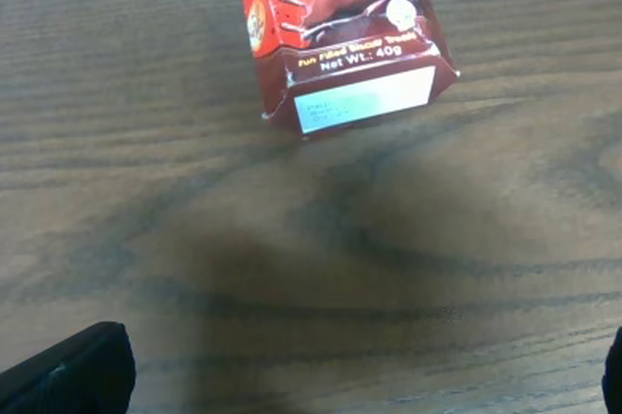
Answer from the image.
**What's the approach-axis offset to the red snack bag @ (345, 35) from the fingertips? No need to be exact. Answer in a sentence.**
Counting only the direction the gripper points, the red snack bag @ (345, 35) is ahead of the jaw tips by 0.12 meters.

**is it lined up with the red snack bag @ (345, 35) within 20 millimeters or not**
No.

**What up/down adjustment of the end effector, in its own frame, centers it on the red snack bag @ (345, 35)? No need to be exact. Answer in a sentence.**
For the arm to point straight at the red snack bag @ (345, 35), its up/down shift in gripper coordinates is 0.03 meters up.

